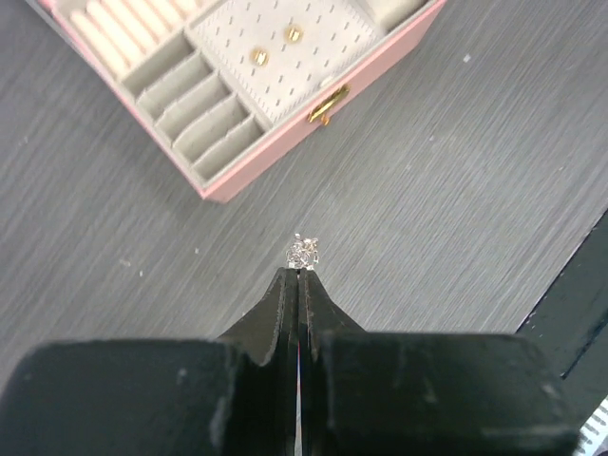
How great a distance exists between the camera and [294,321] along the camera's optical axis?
0.091 m

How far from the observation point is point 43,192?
340 millimetres

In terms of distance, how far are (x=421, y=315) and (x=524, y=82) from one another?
23.8 centimetres

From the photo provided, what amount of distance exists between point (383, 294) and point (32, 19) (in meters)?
0.408

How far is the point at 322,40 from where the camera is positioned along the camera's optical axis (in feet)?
0.867

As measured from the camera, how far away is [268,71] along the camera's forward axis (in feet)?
0.864

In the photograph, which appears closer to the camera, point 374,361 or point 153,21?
point 374,361

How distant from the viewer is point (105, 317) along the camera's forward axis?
0.344m

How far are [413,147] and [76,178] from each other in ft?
1.024

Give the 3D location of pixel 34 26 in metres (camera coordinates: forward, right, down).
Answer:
(0.336, -0.246, -0.186)

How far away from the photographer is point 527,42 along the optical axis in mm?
342

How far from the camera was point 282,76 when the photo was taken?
0.864 feet

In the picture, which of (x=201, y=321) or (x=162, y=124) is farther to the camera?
(x=201, y=321)

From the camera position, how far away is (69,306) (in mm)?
343

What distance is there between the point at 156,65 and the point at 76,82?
0.123 metres

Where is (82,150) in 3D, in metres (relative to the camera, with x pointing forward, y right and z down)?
(0.340, -0.205, -0.073)

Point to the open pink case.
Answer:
[285,142]

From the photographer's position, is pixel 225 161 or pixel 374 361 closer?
pixel 374 361
